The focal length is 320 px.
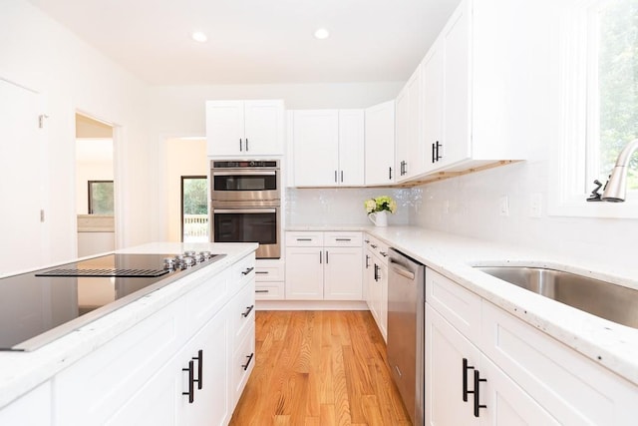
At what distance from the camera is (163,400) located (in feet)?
2.92

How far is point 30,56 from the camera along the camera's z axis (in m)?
2.50

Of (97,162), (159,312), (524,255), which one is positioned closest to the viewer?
(159,312)

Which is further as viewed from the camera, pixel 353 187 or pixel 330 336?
pixel 353 187

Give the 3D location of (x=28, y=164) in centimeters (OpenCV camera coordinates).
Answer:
(-228, -38, 249)

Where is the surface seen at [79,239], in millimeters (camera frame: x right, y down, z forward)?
(-3123, 351, 4129)

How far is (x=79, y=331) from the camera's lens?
601 mm

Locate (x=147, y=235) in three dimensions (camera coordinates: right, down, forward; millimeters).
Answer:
(-2240, 299, 4129)

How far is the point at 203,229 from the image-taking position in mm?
7281

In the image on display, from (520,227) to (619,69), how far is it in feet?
2.67

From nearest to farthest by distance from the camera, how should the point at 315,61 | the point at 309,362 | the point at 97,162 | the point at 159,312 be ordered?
the point at 159,312, the point at 309,362, the point at 315,61, the point at 97,162

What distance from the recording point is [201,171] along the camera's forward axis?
718 centimetres

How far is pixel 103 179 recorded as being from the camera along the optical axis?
8.17 meters

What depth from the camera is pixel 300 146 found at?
3.63m

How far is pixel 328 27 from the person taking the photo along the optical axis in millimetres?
2777

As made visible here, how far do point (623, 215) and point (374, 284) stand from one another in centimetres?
190

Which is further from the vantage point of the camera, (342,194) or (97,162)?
(97,162)

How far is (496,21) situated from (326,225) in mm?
2639

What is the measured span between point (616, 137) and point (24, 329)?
6.64 feet

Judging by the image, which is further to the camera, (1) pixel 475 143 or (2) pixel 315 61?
(2) pixel 315 61

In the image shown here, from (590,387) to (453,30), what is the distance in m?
1.85

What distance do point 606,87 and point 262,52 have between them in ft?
9.24

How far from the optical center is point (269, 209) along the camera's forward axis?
3.45 m
